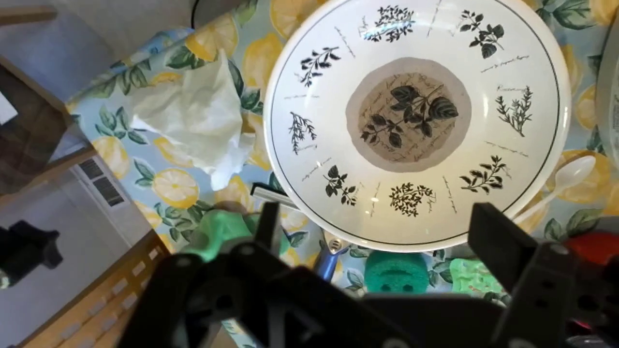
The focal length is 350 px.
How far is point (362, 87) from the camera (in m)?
0.442
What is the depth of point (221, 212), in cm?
56.1
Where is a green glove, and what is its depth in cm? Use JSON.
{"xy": [220, 230], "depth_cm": 57.0}
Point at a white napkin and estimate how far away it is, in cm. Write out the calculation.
Location: (193, 115)
Edges: (174, 80), (222, 189)
Apparent span = √((222 − 174)² + (189 − 80)²) = 119 px
Actual span ≈ 16.2 cm
Distance from the camera = focal length × actual span ÷ apparent span = 350 × 16.2 ÷ 119 = 47.6 cm
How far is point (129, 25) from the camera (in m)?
1.292
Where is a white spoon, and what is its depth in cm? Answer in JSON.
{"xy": [572, 171], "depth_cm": 45.2}
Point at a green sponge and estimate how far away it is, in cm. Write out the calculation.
Location: (397, 273)
Edges: (364, 271), (428, 272)
Apparent span = √((428 − 364)² + (272 − 271)²) = 64 px
Actual span ≈ 9.4 cm
Distance from the camera = focal length × actual span ÷ apparent span = 350 × 9.4 ÷ 64 = 51.4 cm
